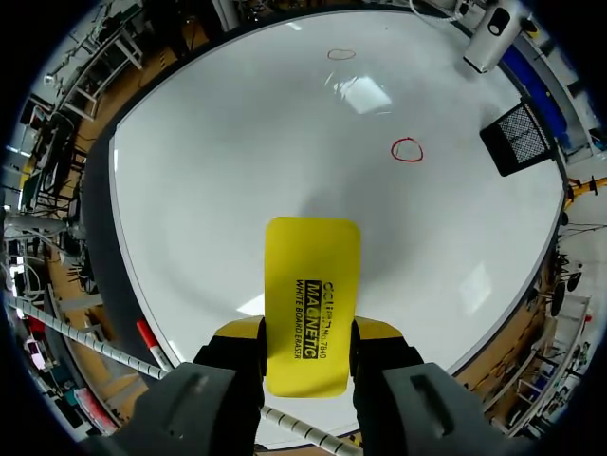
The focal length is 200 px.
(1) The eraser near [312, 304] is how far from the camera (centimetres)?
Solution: Depth: 9.1 cm.
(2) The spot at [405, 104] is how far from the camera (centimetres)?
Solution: Depth: 17.8 cm.
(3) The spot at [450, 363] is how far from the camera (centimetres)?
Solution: Depth: 15.6 cm.
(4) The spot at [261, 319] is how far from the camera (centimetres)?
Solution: Depth: 9.2 cm.
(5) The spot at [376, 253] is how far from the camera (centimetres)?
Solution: Depth: 16.9 cm.
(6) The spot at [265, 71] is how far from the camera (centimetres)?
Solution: Depth: 18.8 cm.
